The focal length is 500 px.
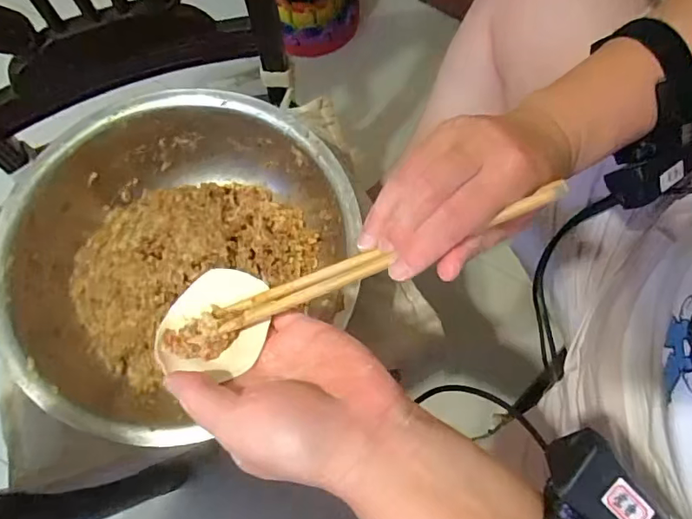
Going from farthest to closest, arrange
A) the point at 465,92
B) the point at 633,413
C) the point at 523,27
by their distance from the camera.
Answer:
the point at 465,92 > the point at 523,27 > the point at 633,413

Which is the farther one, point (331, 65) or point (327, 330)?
point (331, 65)

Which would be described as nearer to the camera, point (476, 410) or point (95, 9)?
point (95, 9)

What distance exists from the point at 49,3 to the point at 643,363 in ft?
2.085

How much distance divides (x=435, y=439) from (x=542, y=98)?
224mm

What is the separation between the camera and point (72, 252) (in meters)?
0.553

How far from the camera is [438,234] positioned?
0.254 metres

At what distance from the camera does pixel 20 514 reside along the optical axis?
0.504 m

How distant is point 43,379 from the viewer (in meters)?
0.452

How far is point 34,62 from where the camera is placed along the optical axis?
555 millimetres

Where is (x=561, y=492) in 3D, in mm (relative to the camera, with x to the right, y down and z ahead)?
(99, 107, 223)

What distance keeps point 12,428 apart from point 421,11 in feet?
3.767

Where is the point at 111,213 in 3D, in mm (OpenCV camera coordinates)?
(-264, -52, 584)

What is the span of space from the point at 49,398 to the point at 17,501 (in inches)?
5.76

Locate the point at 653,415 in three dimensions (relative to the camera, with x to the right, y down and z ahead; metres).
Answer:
(0.197, 0.100, 0.306)

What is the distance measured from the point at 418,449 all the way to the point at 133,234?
1.379 ft

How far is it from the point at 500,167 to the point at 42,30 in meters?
0.534

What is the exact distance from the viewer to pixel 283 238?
55.7 centimetres

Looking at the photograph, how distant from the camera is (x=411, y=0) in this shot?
1.375 meters

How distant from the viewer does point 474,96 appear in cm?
52.8

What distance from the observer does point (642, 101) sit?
307 mm

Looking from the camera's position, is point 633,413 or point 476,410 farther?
point 476,410

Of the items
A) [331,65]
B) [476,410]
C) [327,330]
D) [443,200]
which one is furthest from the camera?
[331,65]
